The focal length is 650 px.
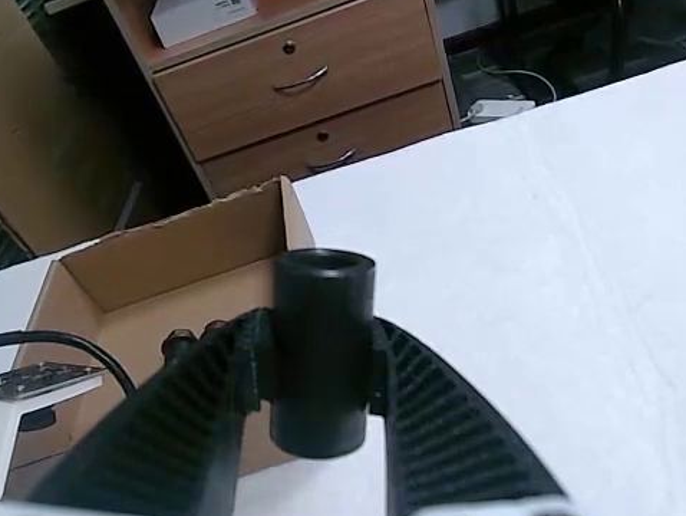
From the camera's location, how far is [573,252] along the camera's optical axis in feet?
1.018

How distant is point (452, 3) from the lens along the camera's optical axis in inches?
57.77

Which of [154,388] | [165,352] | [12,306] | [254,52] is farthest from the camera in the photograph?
[254,52]

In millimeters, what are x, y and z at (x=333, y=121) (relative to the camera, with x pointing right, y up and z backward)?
(-15, 214, -1010)

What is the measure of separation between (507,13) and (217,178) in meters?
0.800

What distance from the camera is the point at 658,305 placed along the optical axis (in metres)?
0.276

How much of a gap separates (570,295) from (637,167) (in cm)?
9.0

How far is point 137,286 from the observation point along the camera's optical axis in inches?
14.93

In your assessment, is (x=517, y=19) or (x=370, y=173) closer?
(x=370, y=173)

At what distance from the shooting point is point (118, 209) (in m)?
1.186

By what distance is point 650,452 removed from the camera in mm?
235

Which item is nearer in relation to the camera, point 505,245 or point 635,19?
point 505,245

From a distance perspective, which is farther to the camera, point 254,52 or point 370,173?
point 254,52

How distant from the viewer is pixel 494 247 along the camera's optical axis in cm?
32.9

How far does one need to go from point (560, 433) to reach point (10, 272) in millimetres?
385

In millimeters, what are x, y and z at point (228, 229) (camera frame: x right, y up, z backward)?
(-64, 16, -364)

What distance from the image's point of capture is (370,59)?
3.113 ft

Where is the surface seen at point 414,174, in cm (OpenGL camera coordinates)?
(4.3, 5.0, -39.2)

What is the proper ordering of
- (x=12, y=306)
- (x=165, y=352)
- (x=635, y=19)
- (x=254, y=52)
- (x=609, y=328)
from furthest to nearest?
(x=635, y=19) > (x=254, y=52) > (x=12, y=306) > (x=165, y=352) > (x=609, y=328)

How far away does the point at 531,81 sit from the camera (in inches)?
53.65

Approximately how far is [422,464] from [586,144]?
1.020ft

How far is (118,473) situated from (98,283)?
31.4 cm

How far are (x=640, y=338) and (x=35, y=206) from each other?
909mm
